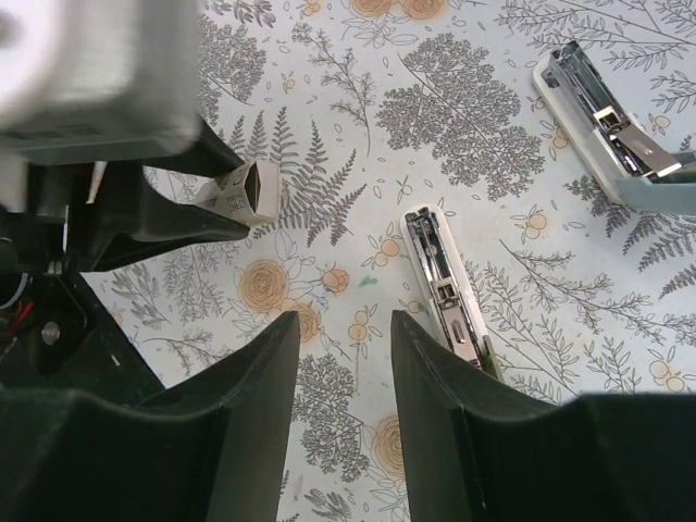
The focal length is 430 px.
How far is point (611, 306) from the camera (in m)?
0.245
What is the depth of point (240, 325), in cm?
31.8
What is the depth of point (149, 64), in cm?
7.5
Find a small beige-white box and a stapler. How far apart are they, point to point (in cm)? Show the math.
Small beige-white box: at (245, 195), depth ≈ 20.9 cm
Stapler: at (446, 287), depth ≈ 25.1 cm
Offset across the image ≈ 11.8 cm
Depth offset = 25.1 - 20.9 = 4.2 cm
Distance = sqrt(offset across the image^2 + depth offset^2) = sqrt(11.8^2 + 4.2^2) = 12.5 cm
